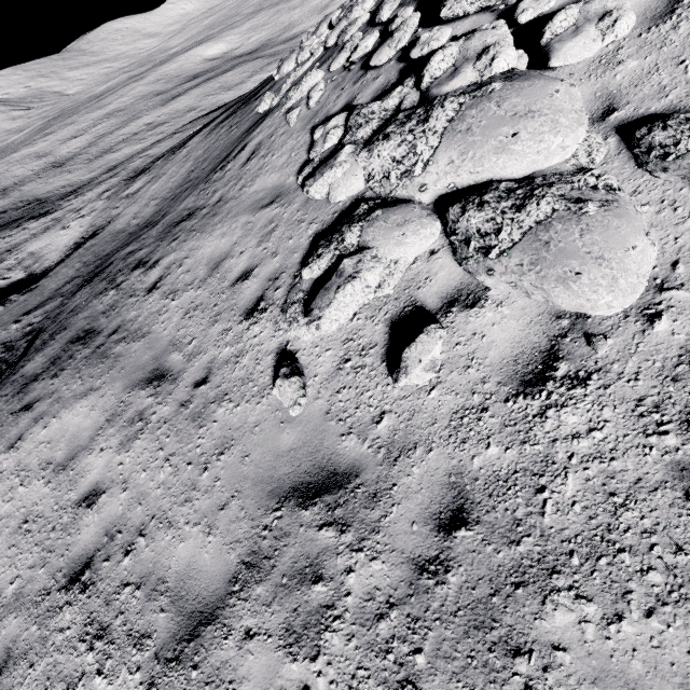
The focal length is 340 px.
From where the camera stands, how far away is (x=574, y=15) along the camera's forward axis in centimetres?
401

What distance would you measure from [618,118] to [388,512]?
4.44m

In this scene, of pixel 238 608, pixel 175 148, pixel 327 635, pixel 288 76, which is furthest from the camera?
pixel 175 148

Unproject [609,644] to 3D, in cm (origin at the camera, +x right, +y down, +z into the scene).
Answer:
(156, 176, 203)

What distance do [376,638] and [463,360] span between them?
236 cm

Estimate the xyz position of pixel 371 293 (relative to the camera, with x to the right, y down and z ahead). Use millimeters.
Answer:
(322, -623, 4199)

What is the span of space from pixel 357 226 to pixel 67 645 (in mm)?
6039

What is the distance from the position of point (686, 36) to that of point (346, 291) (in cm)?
422

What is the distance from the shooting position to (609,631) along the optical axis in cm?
206

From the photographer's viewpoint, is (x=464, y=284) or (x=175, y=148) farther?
(x=175, y=148)

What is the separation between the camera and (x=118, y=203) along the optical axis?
63.2ft

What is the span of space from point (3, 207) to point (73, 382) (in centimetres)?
8285

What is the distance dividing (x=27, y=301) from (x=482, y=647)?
1959 cm

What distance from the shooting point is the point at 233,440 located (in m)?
4.38

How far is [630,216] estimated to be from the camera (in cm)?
286

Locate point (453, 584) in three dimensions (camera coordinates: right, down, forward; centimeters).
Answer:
(80, 176, 254)

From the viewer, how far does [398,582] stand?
2.71 meters

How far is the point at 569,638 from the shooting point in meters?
2.12

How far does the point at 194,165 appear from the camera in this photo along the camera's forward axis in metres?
14.2

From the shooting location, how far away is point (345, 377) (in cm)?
399

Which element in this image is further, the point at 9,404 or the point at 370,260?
the point at 9,404

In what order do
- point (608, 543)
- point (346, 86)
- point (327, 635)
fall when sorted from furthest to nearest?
point (346, 86)
point (327, 635)
point (608, 543)

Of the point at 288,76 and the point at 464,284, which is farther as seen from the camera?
the point at 288,76
